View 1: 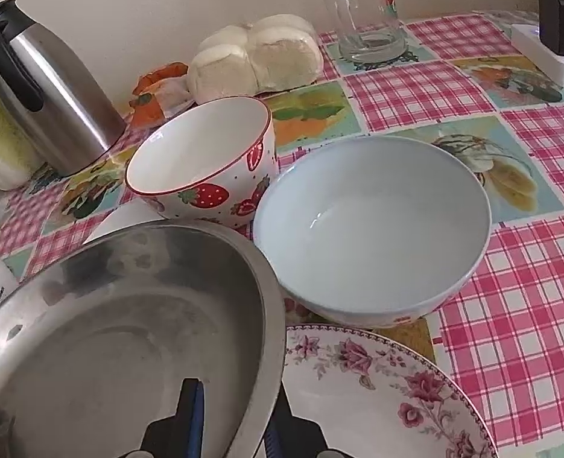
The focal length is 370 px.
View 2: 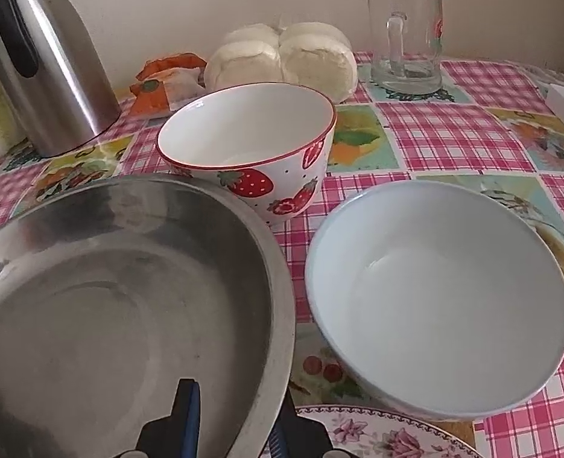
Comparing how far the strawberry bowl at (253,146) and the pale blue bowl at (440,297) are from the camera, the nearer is the pale blue bowl.
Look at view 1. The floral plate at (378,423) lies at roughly 14.6 centimeters from the camera.
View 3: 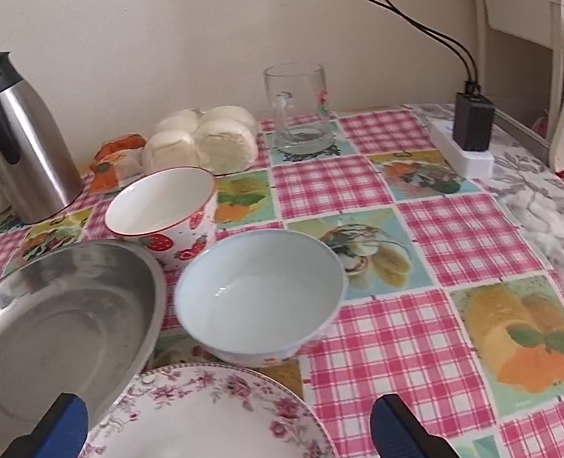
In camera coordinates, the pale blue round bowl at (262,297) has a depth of 27.1 centimeters.
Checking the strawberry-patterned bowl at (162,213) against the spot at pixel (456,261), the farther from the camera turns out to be the strawberry-patterned bowl at (162,213).
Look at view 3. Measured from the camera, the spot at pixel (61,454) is 7.0 centimeters away.
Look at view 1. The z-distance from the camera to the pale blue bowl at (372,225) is 20.2 centimeters.
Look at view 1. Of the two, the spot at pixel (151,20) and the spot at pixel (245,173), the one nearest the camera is the spot at pixel (245,173).
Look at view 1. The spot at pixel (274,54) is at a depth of 36.1 centimeters.
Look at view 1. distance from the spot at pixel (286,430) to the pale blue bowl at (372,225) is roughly 13.7 centimeters
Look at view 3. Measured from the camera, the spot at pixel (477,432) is 19.0 centimeters away.
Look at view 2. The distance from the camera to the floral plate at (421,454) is 11.5 centimeters.
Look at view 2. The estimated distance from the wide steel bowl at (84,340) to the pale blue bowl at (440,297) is 17.6 centimeters.
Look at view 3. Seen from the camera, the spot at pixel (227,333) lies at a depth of 24.7 centimeters.
